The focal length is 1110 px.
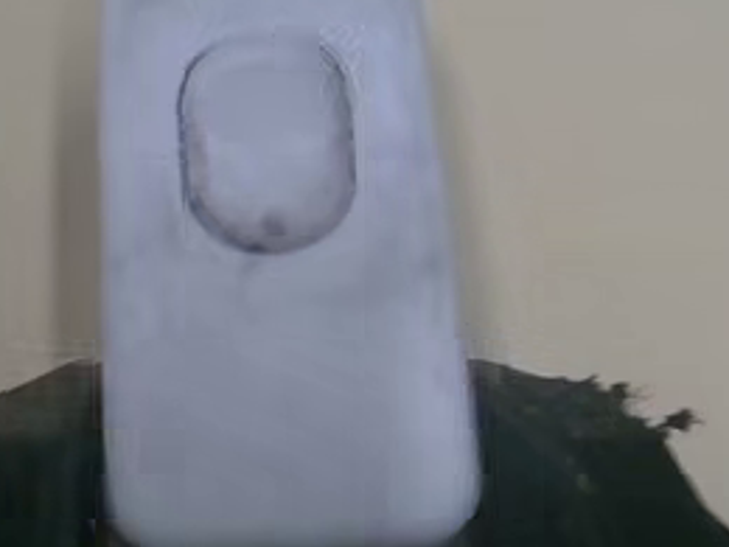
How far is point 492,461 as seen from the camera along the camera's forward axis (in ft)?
0.274

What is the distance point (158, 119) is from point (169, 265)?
0.012m

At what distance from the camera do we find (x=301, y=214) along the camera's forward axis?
0.082 metres

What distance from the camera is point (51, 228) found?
0.382ft

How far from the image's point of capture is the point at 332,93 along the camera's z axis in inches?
3.36

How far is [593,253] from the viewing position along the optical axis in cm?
11.5

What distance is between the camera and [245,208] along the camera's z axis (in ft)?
0.268

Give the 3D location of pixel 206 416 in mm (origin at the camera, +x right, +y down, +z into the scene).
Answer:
(-11, 10, 79)

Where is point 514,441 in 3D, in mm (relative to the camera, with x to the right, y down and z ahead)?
(10, 12, 81)

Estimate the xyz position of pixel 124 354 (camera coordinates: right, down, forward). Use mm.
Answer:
(-17, 6, 79)

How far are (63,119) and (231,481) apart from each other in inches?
2.40

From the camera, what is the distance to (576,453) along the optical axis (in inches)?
3.09

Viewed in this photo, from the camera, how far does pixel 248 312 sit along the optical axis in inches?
3.16

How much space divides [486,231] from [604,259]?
1.2 centimetres

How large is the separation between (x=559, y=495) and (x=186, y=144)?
0.120ft

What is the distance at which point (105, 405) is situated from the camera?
0.080 metres
